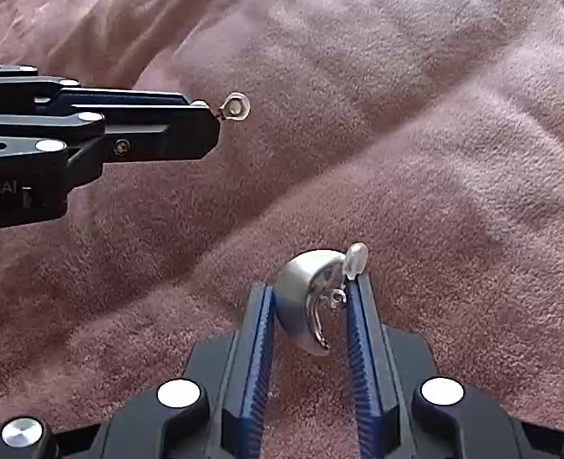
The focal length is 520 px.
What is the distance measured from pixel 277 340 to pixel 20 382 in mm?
125

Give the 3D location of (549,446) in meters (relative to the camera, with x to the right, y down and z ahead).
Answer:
(0.044, 0.038, 0.073)

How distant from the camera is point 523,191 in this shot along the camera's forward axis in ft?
0.65

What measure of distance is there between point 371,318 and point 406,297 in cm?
8.7

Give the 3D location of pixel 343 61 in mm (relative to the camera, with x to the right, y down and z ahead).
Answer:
(34, -92, 272)

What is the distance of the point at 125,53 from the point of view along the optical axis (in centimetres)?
36.0

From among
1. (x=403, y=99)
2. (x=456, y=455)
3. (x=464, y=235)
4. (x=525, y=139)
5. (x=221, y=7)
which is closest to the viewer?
(x=456, y=455)

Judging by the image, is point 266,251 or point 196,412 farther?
point 266,251

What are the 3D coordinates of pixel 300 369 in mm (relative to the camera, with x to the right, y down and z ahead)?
(6, 52, 184)

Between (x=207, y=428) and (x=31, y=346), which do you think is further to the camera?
(x=31, y=346)

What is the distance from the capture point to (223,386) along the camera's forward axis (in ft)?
0.29

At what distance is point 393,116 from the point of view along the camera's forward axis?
25.1 cm

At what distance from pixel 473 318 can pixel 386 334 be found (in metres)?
0.09

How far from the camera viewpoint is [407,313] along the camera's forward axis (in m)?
0.18

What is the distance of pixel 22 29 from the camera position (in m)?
0.58

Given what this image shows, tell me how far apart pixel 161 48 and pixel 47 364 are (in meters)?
0.24

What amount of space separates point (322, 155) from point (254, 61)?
3.21 inches

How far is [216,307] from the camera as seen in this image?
8.23 inches

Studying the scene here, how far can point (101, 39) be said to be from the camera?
0.37 metres

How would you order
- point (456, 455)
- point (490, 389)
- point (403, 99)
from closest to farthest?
point (456, 455)
point (490, 389)
point (403, 99)

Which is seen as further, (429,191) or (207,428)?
(429,191)

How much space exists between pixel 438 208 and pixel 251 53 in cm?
15.4

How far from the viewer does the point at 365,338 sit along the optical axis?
99mm
